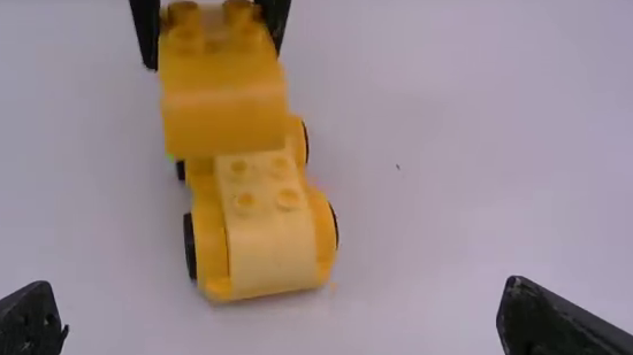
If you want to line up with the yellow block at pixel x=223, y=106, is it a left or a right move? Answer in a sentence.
To line up with the yellow block at pixel x=223, y=106, the gripper must shift left.
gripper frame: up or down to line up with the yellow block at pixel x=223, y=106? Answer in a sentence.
To aim directly at the yellow block at pixel x=223, y=106, the end effector must shift, in its own frame, up.
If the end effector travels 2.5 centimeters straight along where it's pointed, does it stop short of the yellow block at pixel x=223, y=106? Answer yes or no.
yes
